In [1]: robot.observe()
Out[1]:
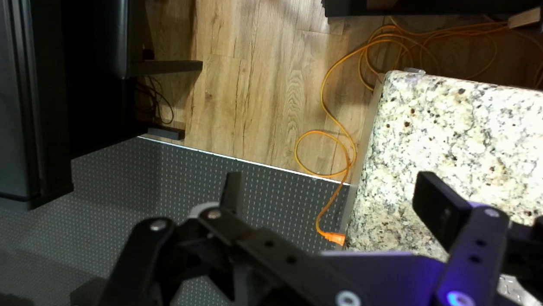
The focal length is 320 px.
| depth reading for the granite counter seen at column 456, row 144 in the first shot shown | 0.39m |
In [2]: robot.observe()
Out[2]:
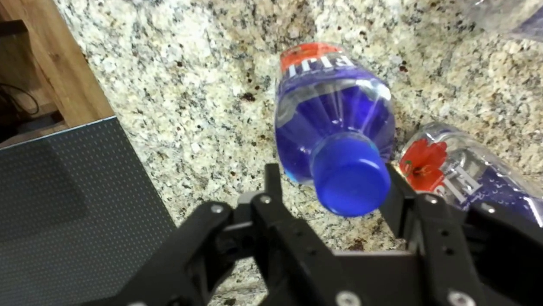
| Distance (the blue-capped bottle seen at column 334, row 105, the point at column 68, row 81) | 1.31m |
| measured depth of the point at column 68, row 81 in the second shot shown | 1.18m |
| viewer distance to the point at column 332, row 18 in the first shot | 1.20m |
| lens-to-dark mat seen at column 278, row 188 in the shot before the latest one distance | 1.43m |
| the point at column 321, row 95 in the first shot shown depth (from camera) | 1.29m |
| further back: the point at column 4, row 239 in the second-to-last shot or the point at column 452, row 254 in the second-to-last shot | the point at column 4, row 239 in the second-to-last shot |
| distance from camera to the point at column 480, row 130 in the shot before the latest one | 0.37m |
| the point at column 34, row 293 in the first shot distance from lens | 2.10m |
